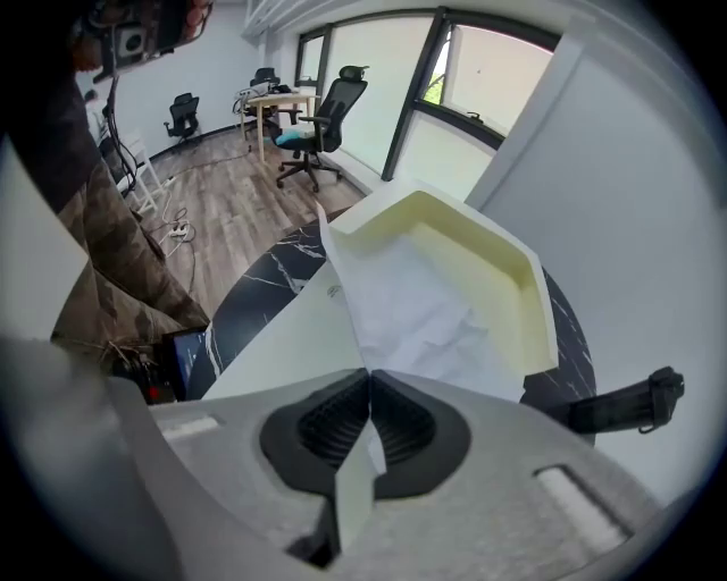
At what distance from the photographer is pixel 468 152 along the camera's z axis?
1.020 metres

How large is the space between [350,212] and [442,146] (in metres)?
1.598

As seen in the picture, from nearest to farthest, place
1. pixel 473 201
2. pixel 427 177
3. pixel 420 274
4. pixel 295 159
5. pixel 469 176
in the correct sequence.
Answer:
pixel 420 274
pixel 473 201
pixel 469 176
pixel 427 177
pixel 295 159

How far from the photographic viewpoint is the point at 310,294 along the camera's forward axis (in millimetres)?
195

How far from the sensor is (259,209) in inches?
50.63

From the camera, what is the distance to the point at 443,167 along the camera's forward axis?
4.078 ft

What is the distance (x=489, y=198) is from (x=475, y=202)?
9.4 cm

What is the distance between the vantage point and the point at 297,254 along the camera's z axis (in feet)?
0.732

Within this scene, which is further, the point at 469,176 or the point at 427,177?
the point at 427,177

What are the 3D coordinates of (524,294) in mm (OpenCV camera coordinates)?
(289, 16, 249)

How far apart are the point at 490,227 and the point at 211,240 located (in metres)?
1.652

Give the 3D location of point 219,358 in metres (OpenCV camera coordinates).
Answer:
(-0.153, 0.075, 0.138)

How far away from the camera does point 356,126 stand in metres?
1.640

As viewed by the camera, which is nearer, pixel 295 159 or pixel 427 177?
pixel 427 177

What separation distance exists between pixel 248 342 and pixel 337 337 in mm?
97

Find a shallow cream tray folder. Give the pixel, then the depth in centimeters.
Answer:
(501, 254), 27.8 centimeters

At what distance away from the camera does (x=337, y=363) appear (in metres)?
0.164

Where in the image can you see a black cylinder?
(620, 403)

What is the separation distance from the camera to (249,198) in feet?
4.403
